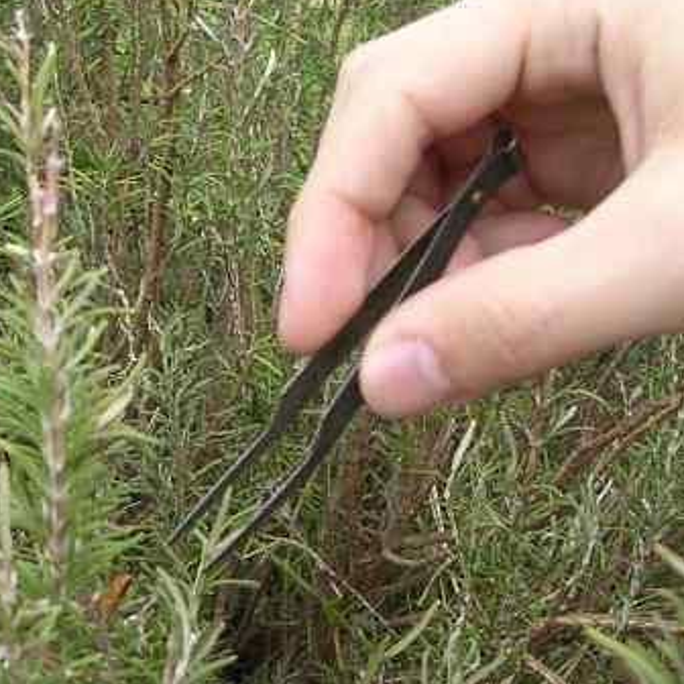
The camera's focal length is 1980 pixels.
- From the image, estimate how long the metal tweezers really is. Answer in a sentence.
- Along its longest axis, the metal tweezers measures 8.9 centimeters.
